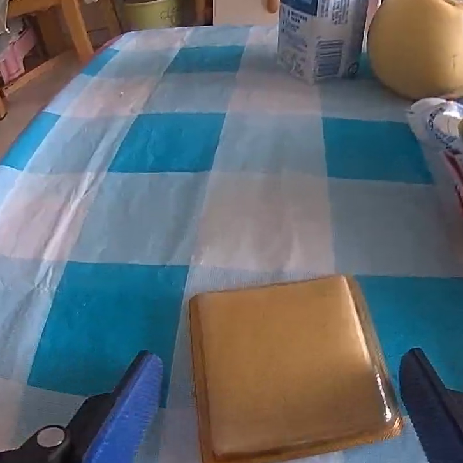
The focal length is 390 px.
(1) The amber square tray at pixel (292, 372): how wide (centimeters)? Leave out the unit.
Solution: 6.1
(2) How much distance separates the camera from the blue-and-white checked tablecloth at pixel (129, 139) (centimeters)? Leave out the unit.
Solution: 20.3
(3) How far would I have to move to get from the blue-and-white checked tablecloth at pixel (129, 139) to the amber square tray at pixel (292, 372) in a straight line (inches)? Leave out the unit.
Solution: 6.4
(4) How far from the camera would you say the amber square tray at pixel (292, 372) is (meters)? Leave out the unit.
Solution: 0.115
